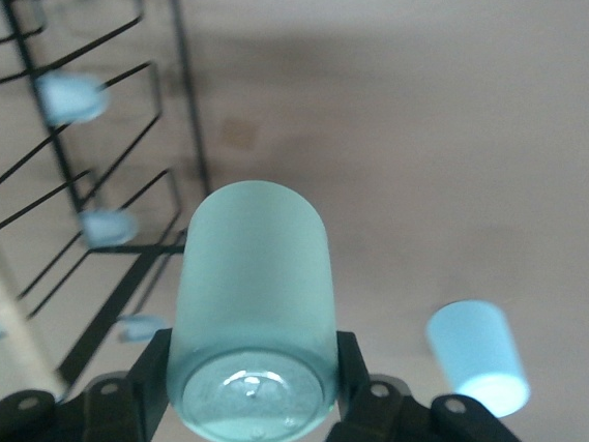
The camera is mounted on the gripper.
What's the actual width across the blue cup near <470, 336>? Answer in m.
0.068 meters.
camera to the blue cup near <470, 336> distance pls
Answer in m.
0.361 meters.
